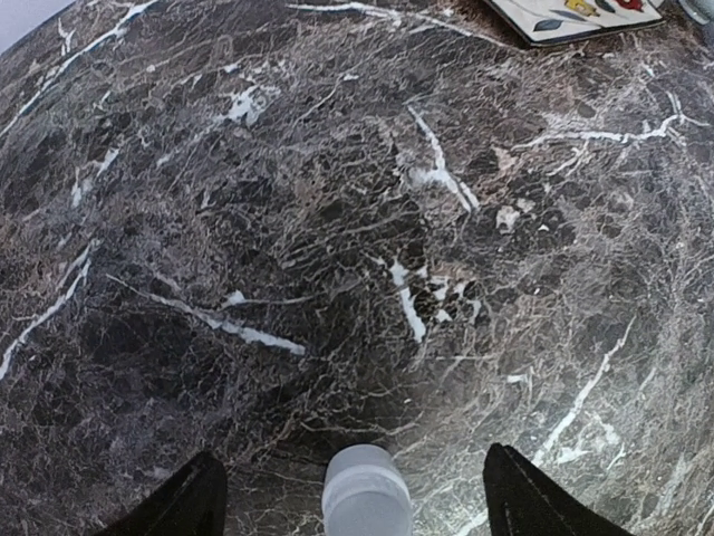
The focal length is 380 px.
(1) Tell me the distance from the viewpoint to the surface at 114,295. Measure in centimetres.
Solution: 17.8cm
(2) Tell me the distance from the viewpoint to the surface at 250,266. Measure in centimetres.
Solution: 18.2cm
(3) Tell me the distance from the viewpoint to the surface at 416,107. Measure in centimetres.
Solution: 20.4cm
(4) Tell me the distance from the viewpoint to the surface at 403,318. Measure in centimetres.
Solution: 17.7cm
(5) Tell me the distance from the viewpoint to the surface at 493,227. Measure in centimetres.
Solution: 18.8cm
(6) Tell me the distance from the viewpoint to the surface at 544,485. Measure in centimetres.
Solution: 6.7cm
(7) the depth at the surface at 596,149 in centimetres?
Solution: 20.1cm
